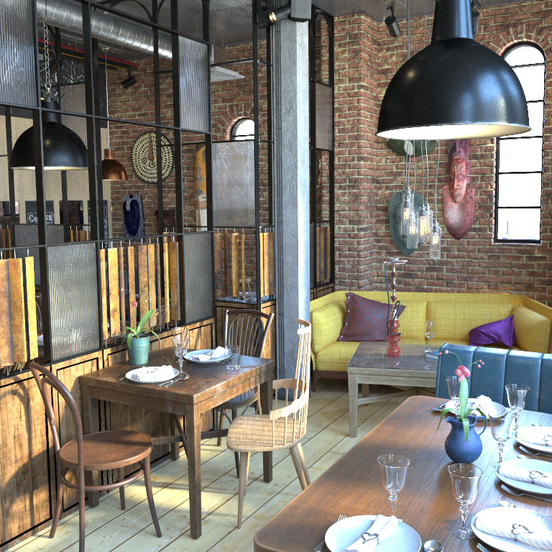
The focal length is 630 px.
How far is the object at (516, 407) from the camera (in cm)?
263.1
